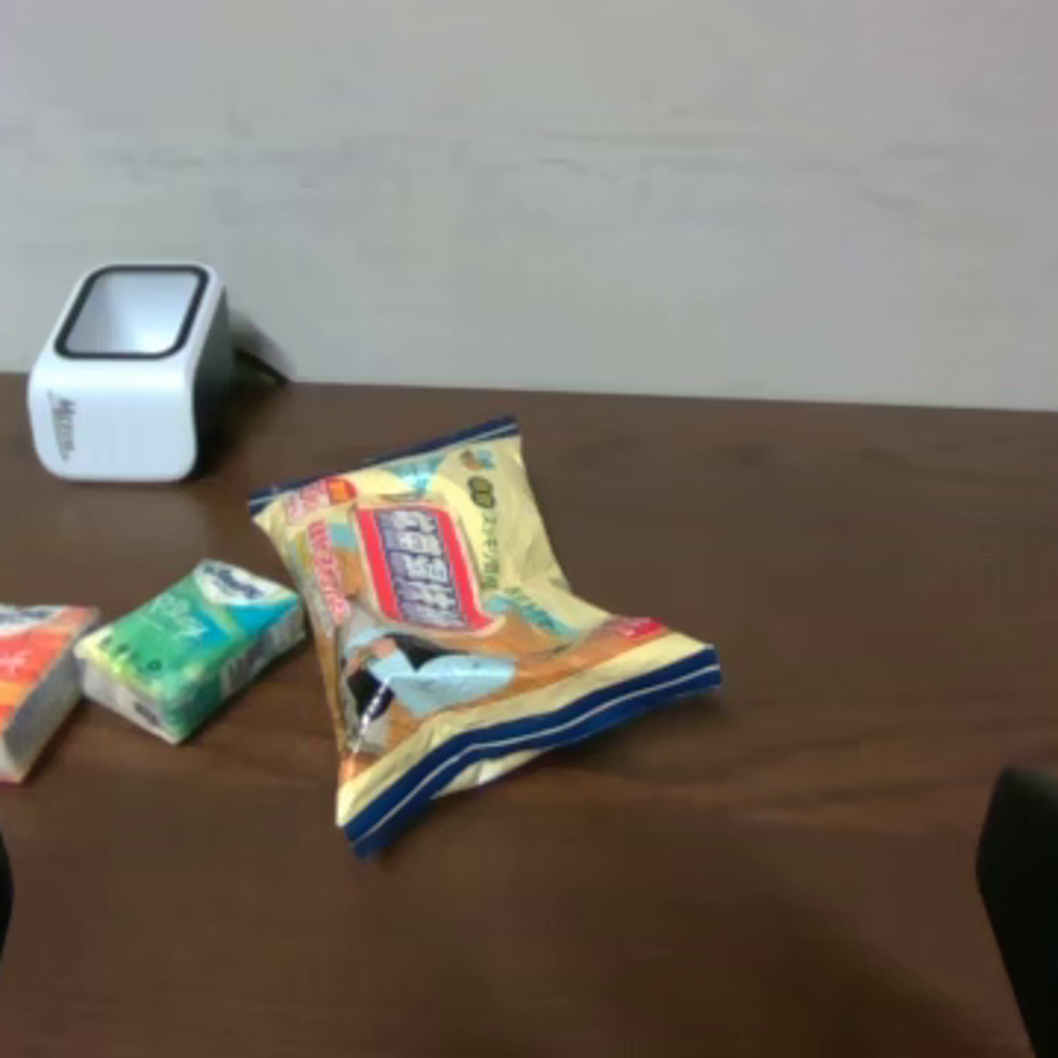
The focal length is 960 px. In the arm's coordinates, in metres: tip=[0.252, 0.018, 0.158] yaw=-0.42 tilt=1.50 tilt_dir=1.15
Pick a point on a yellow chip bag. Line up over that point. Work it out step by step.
Yellow chip bag: at (480, 671)
Spot straight below the gripper: below the picture
Error right in the picture ≈ -0.001 m
Error up in the picture ≈ 0.171 m
Picture right, in the arm's axes = (cos(yaw), sin(yaw)) = (cos(-0.42), sin(-0.42)) = (0.913, -0.408)
Picture up, in the arm's axes = (-sin(yaw), cos(yaw)) = (0.408, 0.913)
Move = error right * picture right + error up * picture up = -0.001 * (0.913, -0.408) + 0.171 * (0.408, 0.913) = (0.069, 0.157) m
Target = tip + move = (0.252, 0.018) + (0.069, 0.157) = (0.321, 0.175) m
Length of the move = sqrt(0.069^2 + 0.157^2) = 0.171 m
Already lined up (within 0.02 m)? 0.171 >= 0.02, so no
